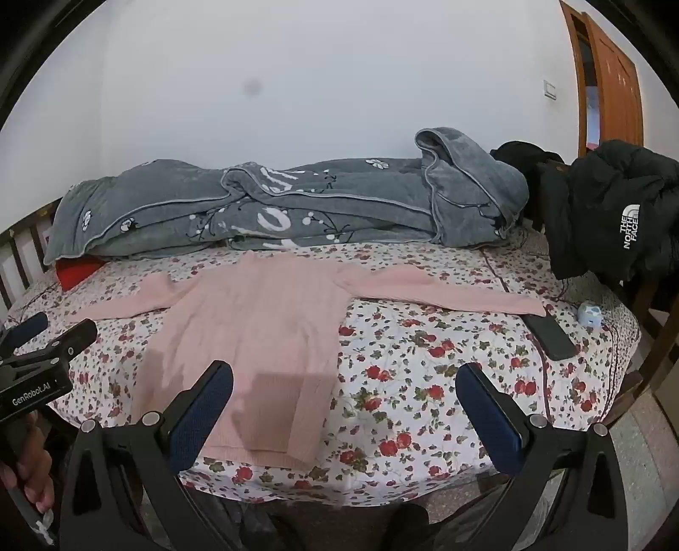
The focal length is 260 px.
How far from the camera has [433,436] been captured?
0.27 m

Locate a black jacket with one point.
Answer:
(615, 220)

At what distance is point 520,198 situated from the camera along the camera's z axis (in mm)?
628

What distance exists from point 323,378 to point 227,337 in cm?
17.0

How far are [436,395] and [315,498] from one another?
0.20 metres

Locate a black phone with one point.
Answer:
(550, 337)

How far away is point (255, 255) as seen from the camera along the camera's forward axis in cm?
62.6

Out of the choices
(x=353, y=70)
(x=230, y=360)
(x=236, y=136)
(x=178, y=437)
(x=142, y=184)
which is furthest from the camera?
(x=236, y=136)

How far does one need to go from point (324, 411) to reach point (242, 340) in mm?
168

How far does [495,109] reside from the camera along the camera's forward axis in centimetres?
78.1

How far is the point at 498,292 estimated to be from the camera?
1.524 ft

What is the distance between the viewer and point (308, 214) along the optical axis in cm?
69.5

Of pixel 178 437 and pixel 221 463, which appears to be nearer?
pixel 178 437

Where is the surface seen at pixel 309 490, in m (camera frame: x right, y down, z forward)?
(-0.040, 0.231, 0.231)

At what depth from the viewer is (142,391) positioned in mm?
281

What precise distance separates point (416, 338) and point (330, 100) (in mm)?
900

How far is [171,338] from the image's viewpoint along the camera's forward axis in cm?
36.6

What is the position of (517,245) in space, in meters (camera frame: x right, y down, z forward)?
(0.541, -0.134, 0.684)

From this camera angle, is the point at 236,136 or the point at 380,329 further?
the point at 236,136
